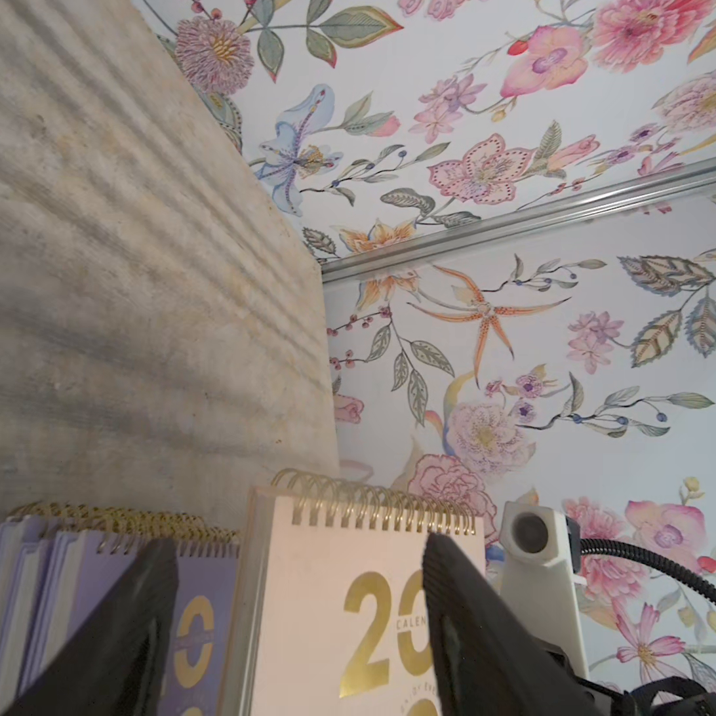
side shift to align with the gold spiral at (350, 504) - right 2 cm
